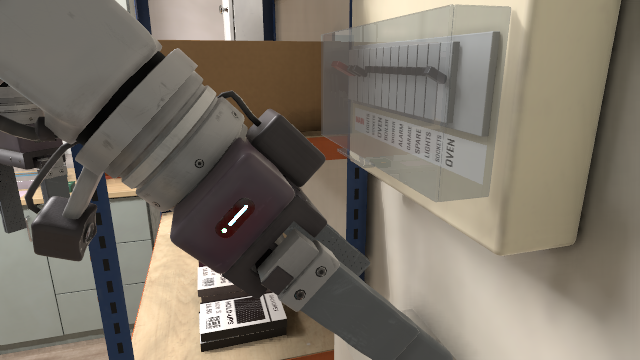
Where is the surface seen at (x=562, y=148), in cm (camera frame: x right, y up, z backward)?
(17.0, 2.2, -28.3)

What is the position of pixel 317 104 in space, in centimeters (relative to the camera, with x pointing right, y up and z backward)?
(-0.4, 13.1, -70.0)

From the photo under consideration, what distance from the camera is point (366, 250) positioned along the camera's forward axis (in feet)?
2.475

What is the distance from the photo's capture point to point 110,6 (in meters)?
0.158

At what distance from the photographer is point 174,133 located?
171 millimetres

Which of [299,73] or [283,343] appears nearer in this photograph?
[299,73]

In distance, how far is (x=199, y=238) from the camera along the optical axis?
0.160 metres

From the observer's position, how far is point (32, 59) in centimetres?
14.7

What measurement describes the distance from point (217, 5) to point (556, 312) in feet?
8.570

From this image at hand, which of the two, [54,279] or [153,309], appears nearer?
[153,309]

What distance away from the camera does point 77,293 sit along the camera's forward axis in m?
2.153

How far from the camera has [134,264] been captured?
219.5 centimetres

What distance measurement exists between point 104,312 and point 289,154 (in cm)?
59.2

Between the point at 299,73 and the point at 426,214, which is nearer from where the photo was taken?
the point at 426,214

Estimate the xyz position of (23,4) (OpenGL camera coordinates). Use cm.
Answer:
(-10.7, 6.3, -14.5)

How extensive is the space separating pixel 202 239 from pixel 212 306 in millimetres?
767

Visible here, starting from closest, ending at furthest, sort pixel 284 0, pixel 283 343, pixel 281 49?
pixel 281 49, pixel 283 343, pixel 284 0

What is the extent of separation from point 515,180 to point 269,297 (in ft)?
2.341

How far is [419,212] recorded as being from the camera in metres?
0.550

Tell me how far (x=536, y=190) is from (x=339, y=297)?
7.42 inches

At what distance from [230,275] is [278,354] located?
67.9 cm

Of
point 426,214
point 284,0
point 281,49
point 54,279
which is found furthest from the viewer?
point 54,279

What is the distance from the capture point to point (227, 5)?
1559 mm
